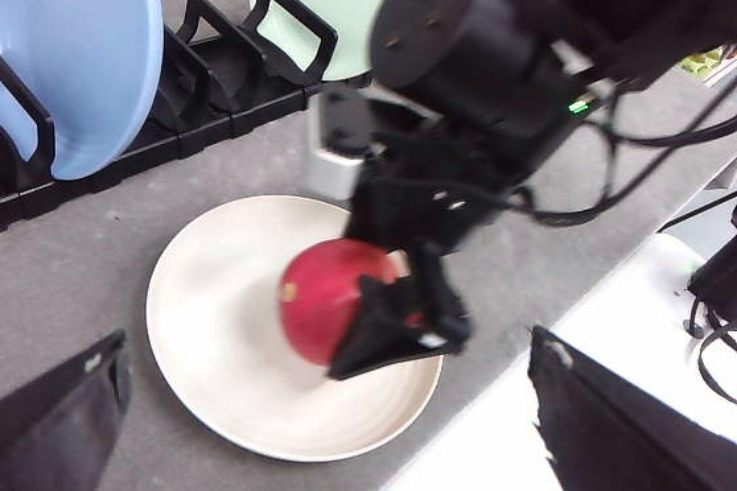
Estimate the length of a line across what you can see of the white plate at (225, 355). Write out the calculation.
Actual size ≈ 19.5 cm
Edge pixels: (204, 215), (358, 454)
Apparent size = sqrt((358 - 204)^2 + (454 - 215)^2) = 284 px
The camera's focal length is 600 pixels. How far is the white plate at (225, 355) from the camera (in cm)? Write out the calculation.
Distance = focal length * actual size / apparent size = 600 * 19.5 / 284 = 41.2 cm
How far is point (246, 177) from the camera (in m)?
0.512
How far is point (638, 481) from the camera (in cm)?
8.8
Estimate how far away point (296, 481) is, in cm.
35.7
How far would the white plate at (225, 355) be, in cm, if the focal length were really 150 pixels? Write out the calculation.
Distance = focal length * actual size / apparent size = 150 * 19.5 / 284 = 10.3 cm
